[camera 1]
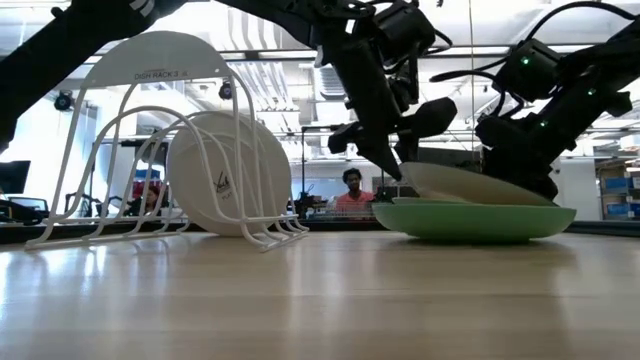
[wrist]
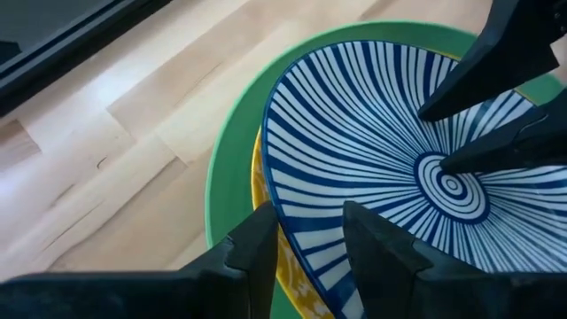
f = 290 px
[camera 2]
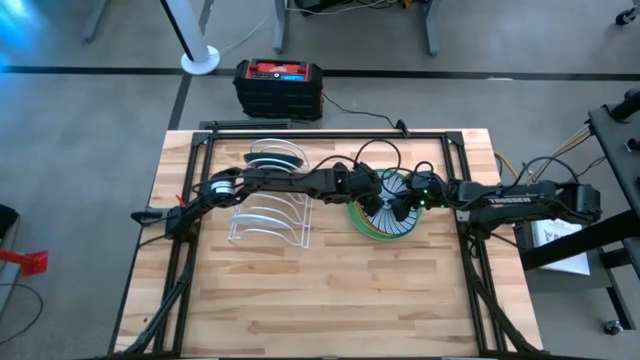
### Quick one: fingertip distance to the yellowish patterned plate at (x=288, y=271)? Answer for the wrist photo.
The distance from the fingertips to the yellowish patterned plate at (x=288, y=271) is 3.1 centimetres.

